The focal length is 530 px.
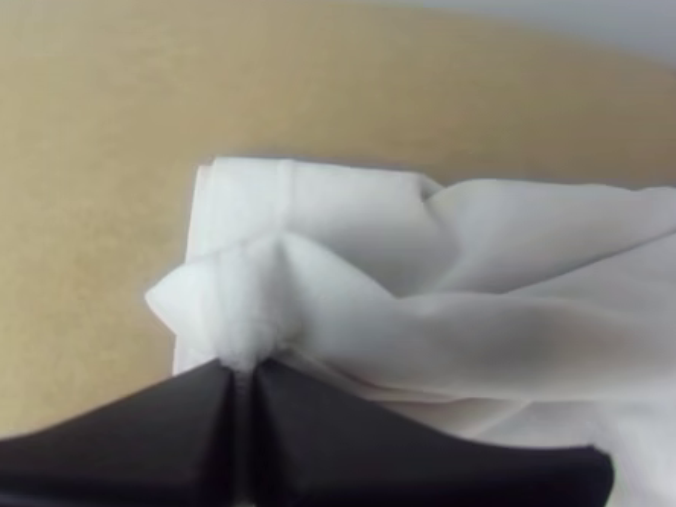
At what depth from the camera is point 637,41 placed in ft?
1.55

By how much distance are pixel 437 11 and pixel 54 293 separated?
0.29 m

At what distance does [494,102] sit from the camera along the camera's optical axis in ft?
0.85

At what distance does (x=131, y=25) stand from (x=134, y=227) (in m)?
0.14

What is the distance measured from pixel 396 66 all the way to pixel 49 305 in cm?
20.4

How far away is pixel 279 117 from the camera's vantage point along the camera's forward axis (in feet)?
0.72

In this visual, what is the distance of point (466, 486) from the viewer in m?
0.04

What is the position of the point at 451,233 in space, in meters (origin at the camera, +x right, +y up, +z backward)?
(0.036, 0.006, -0.164)

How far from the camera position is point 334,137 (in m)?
0.22

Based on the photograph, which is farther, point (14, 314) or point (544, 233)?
point (544, 233)

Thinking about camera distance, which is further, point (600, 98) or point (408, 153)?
point (600, 98)

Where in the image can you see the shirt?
(612, 340)

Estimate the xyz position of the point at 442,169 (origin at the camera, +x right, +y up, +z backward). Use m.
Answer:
(0.045, 0.035, -0.219)

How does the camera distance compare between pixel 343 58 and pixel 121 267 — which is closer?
pixel 121 267

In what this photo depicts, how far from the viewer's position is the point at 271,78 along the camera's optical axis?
0.775ft

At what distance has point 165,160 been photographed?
0.19 meters

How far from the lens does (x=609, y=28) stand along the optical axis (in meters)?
0.46

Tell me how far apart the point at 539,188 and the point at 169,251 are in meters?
0.14
